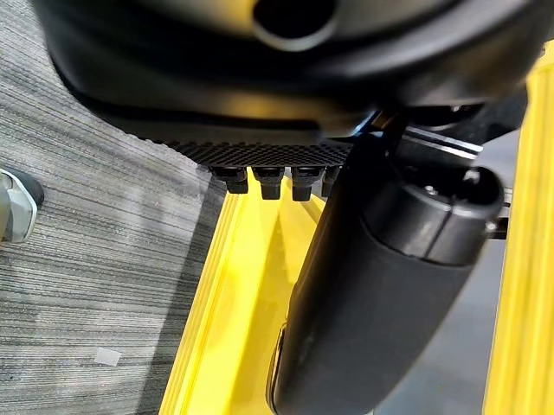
(1) How far does the spot at pixel column 125, row 32 lie from the point of view of this shot (cm)?
Solution: The camera is 4.0 cm from the spot at pixel column 125, row 32.
(2) At what distance from the camera does the spot at pixel column 459, row 158 appear (cm)?
Solution: I'd estimate 5.6 cm.
(3) Need the closer of the spot at pixel column 504, row 282 and the spot at pixel column 327, row 341 to the camera.
Solution: That's the spot at pixel column 327, row 341.
(4) So which is further, the spot at pixel column 312, row 256 or the spot at pixel column 314, row 171?
Solution: The farther one is the spot at pixel column 314, row 171.
(5) Is the spot at pixel column 349, row 347 nearer than 10 cm to the camera or not?
Solution: yep
